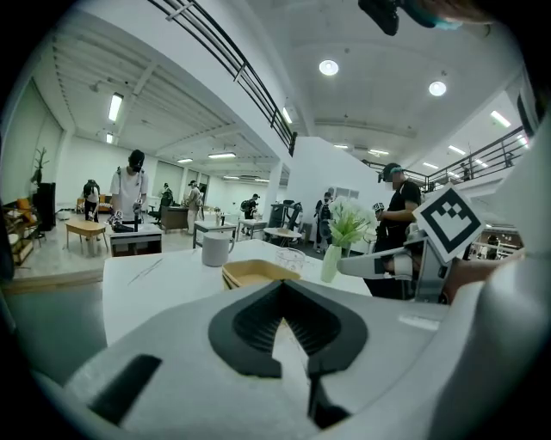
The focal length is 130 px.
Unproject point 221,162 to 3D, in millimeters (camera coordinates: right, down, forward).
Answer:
(-2182, -2148, 4526)

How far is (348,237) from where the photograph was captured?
373 mm

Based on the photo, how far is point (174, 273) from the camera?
10.59 inches

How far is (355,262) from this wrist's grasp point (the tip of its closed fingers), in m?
0.108

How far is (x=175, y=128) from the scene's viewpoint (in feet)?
7.848

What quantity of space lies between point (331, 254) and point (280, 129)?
411.4 cm

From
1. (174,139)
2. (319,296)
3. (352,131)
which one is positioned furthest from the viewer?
(352,131)

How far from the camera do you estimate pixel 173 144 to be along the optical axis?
329.2 cm

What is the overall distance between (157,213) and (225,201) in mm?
2598

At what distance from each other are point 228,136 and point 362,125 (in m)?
4.680

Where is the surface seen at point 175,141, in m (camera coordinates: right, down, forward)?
(-3.256, -2.445, 3.093)

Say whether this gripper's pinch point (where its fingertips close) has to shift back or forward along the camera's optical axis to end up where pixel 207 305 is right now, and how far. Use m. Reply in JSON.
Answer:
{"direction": "back", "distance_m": 0.047}

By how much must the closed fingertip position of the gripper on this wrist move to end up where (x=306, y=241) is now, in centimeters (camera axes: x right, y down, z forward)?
(79.2, 60.3, 363.0)

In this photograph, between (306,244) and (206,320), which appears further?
(306,244)

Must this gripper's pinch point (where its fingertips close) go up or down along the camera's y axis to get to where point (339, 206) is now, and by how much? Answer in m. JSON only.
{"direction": "up", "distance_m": 0.092}

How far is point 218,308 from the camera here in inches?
2.39

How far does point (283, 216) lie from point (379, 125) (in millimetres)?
4946

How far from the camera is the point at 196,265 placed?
34.5 cm

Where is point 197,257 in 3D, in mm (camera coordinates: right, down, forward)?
(-275, 132, 391)

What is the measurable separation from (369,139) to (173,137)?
6.556 meters

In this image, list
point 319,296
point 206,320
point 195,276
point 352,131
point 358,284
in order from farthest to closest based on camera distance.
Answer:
point 352,131
point 358,284
point 195,276
point 319,296
point 206,320

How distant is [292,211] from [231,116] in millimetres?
2309

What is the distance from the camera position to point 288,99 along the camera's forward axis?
3310 millimetres

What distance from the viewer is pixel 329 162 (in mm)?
3752

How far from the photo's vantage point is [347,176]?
140.89 inches

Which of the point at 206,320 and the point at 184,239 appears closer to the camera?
the point at 206,320
